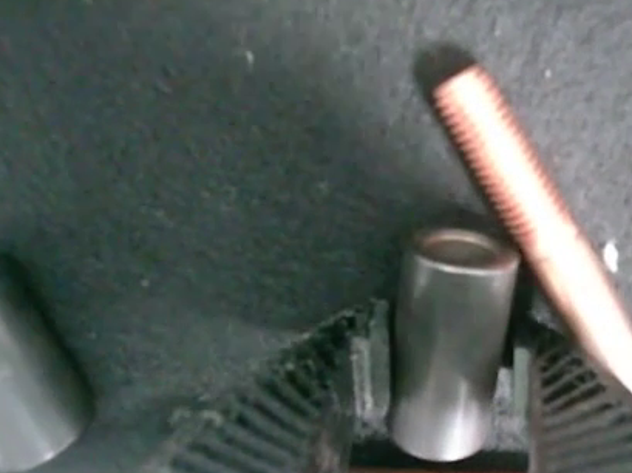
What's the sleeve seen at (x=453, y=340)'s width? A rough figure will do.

From the image, the width of the sleeve seen at (x=453, y=340) is estimated at 2 cm.

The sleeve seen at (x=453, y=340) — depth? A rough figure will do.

The range from the camera to the sleeve seen at (x=453, y=340) is 12 cm.

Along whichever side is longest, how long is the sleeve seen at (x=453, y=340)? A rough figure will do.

Based on the photo, the length of the sleeve seen at (x=453, y=340) is estimated at 4 cm.

